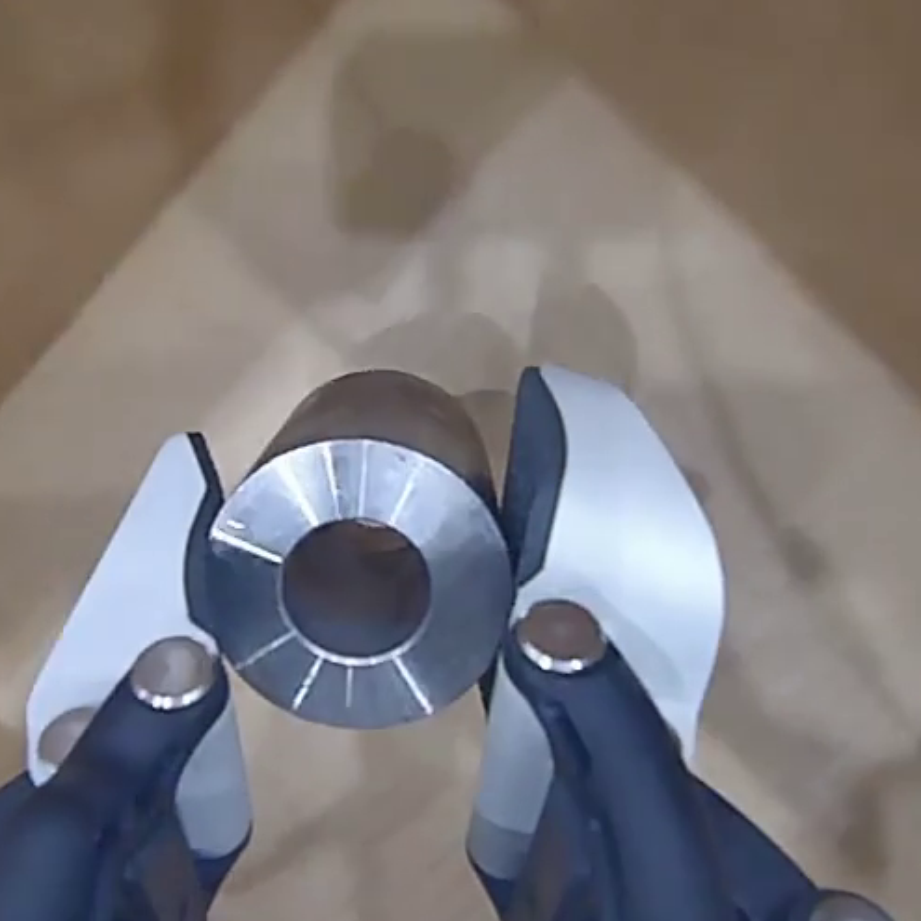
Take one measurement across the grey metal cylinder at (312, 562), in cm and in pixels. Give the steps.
Real size ≈ 3.3 cm
Opposite edges: (209, 584), (497, 523)
Size in the image = √((497 − 209)² + (584 − 523)²) = 294 px
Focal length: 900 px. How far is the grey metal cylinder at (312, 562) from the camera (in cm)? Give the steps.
Depth = focal length × real size ÷ size in the image = 900 × 3.3 ÷ 294 = 10.1 cm
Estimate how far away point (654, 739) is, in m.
0.077
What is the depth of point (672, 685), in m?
0.089
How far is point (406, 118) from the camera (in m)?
0.195
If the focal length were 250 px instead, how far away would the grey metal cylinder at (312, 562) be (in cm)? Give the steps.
Depth = focal length × real size ÷ size in the image = 250 × 3.3 ÷ 294 = 2.8 cm
